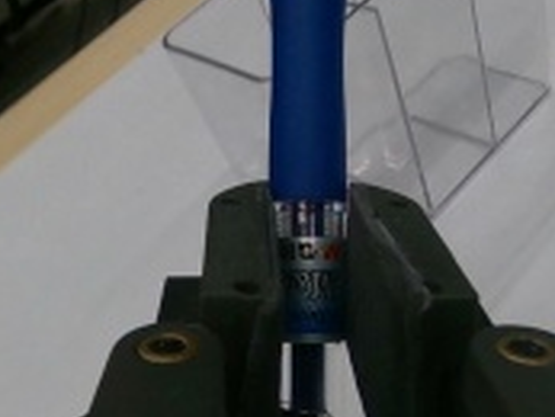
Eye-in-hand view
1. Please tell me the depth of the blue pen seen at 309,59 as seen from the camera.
93 millimeters
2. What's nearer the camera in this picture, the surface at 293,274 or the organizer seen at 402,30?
the surface at 293,274
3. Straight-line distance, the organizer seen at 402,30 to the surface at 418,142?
45 millimeters
